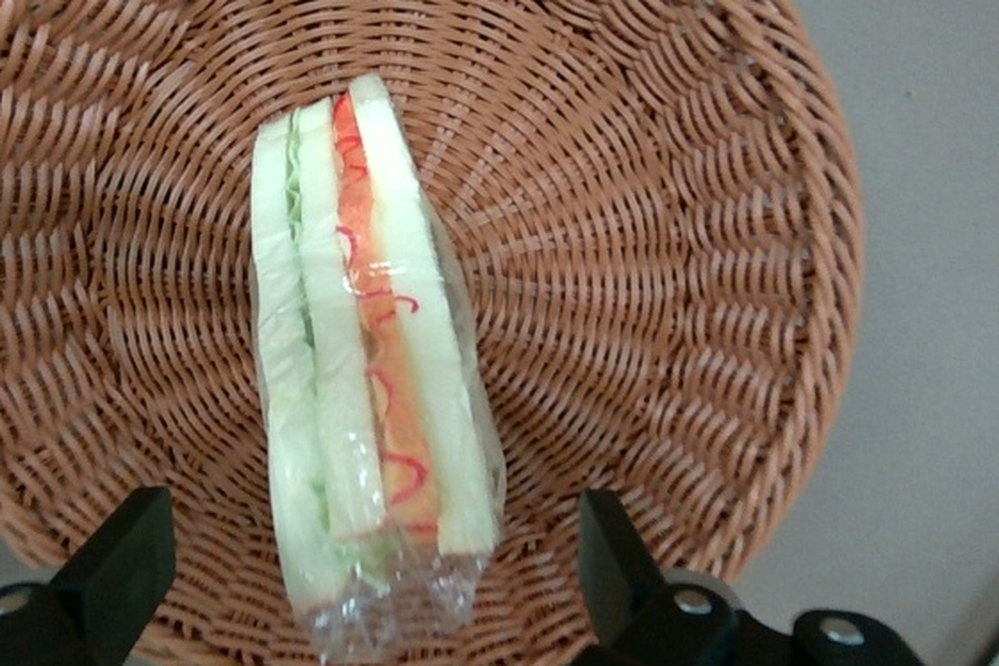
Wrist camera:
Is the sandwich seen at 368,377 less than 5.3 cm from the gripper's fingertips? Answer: yes
